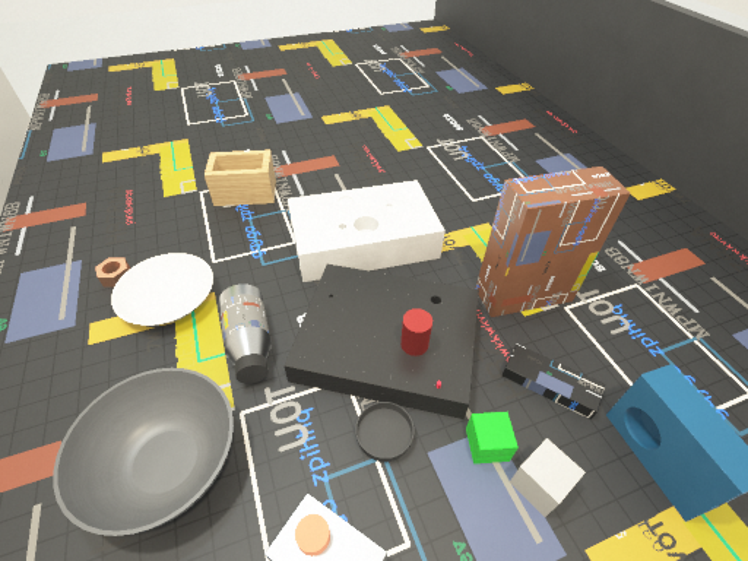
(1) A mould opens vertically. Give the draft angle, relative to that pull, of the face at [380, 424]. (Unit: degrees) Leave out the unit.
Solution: 90
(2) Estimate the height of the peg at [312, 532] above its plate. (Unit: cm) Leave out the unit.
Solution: 1.2
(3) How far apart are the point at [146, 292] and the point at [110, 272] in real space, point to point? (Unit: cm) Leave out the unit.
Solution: 6.4
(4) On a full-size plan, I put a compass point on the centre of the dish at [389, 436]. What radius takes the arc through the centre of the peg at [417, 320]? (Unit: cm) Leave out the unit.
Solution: 8.3
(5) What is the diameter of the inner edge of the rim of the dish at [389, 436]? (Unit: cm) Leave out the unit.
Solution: 5.0
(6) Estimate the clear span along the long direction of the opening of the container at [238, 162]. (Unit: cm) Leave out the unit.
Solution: 6.6
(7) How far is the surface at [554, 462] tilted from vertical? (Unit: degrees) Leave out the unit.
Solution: 90
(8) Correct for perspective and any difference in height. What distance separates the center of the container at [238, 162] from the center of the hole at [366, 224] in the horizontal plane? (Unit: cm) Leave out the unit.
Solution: 21.6
